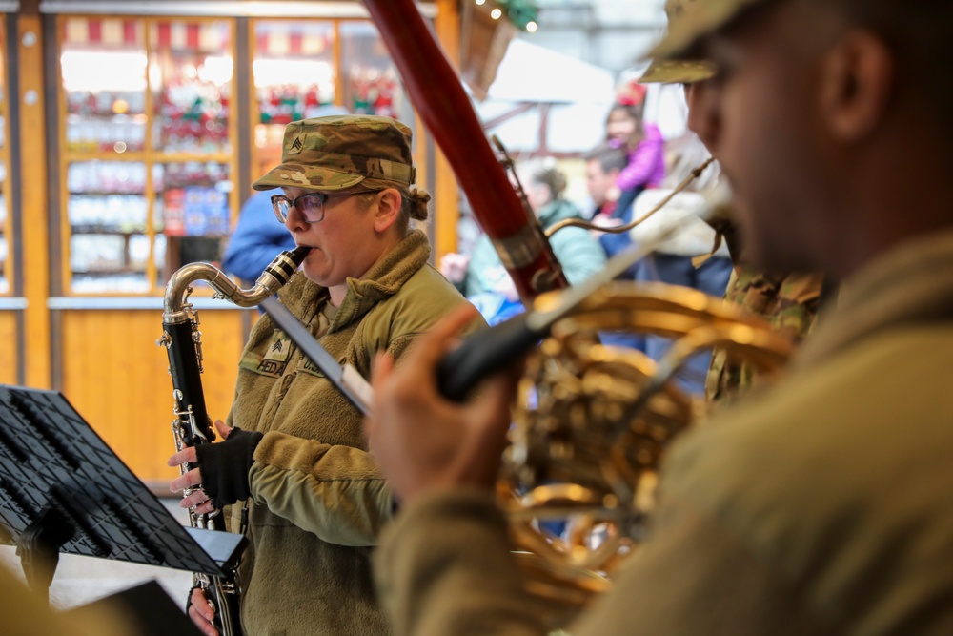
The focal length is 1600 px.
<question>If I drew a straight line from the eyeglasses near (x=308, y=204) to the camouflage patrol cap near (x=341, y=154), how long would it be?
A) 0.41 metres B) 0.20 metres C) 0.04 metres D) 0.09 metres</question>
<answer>D</answer>
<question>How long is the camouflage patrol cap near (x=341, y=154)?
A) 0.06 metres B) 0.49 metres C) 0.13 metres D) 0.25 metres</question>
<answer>D</answer>
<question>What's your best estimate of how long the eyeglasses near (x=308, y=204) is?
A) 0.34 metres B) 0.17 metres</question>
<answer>B</answer>
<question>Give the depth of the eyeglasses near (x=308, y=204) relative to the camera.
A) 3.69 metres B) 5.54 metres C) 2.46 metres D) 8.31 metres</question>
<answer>C</answer>
